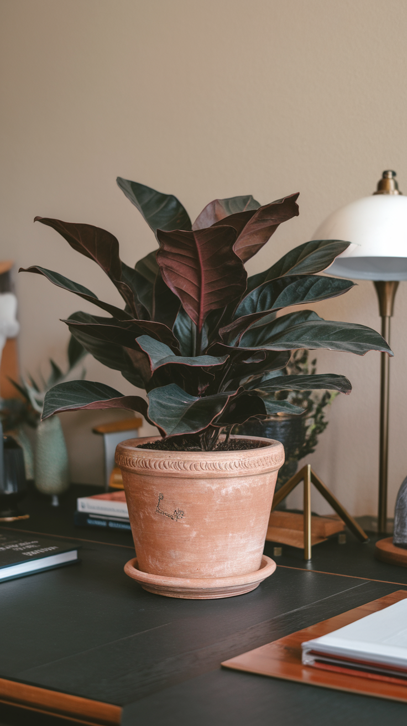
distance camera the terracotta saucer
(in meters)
1.09

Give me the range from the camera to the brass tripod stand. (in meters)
1.33

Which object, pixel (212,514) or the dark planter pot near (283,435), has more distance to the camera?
dark planter pot near (283,435)

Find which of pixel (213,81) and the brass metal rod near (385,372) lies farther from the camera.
pixel (213,81)

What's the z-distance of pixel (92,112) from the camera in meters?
1.82

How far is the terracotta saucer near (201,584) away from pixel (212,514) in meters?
0.08

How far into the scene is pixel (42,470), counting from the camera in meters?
1.69

